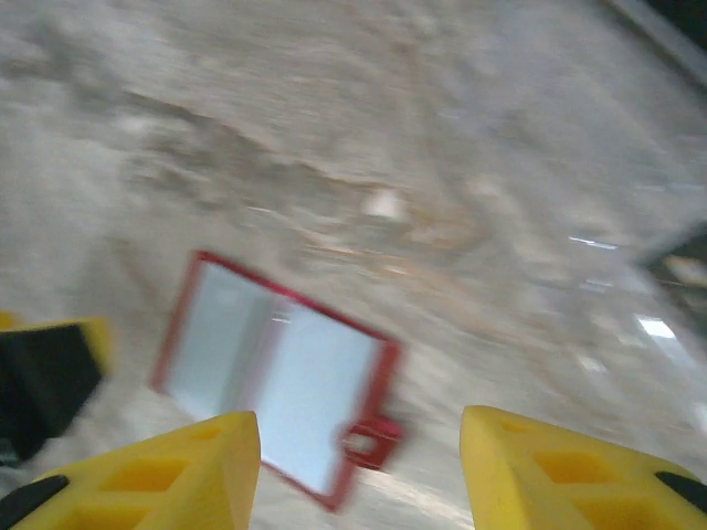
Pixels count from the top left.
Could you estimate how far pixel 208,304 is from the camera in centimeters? 29.3 centimeters
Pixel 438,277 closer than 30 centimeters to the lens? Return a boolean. true
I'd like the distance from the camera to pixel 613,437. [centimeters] 19.1 centimeters
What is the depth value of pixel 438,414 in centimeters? 22.4 centimeters
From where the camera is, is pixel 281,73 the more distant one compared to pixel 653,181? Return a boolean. true
